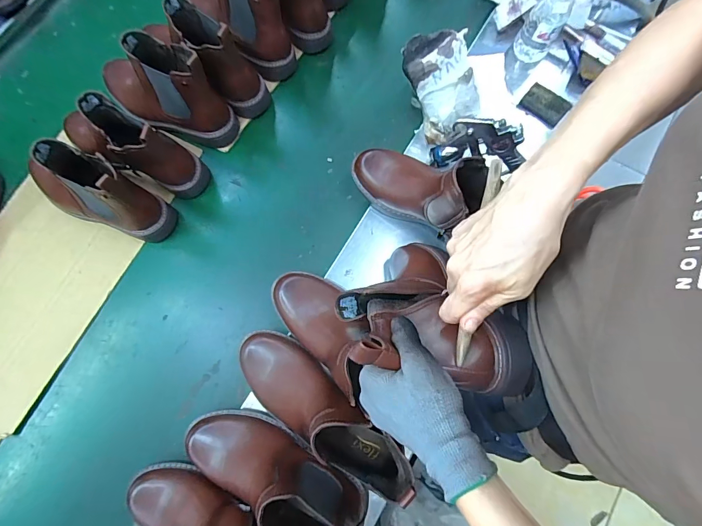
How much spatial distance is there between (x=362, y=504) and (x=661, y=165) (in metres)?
0.438

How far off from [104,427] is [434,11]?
3.033 feet

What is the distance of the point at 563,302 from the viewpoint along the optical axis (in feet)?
1.007

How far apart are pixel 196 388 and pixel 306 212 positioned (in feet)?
1.042

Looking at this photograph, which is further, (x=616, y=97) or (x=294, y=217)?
(x=294, y=217)

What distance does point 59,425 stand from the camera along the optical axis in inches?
21.98

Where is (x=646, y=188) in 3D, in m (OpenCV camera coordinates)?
(0.183, -0.046, 0.233)

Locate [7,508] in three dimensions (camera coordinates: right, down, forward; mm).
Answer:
(-490, 350, 536)

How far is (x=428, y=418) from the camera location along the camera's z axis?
0.867 ft

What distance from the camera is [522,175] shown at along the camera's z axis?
29.1 centimetres

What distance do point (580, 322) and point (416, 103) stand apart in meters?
0.449

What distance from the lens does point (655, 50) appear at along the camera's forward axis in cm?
28.5

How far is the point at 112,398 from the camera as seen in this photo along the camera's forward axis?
0.564 metres

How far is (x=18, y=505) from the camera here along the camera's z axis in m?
0.536

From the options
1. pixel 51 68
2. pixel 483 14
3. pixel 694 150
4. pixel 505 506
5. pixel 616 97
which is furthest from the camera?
pixel 51 68

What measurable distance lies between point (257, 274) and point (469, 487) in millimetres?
445

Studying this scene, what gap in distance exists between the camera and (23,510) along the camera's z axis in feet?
1.758

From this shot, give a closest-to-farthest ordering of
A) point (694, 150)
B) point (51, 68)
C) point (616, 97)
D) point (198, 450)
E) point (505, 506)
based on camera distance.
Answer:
point (694, 150) → point (505, 506) → point (616, 97) → point (198, 450) → point (51, 68)

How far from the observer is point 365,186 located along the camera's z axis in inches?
22.39

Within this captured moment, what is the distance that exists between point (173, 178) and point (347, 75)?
36.3 cm

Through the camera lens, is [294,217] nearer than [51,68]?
Yes

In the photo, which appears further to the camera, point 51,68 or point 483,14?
point 51,68

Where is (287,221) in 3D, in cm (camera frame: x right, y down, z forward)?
(-10.5, -6.9, 62.4)
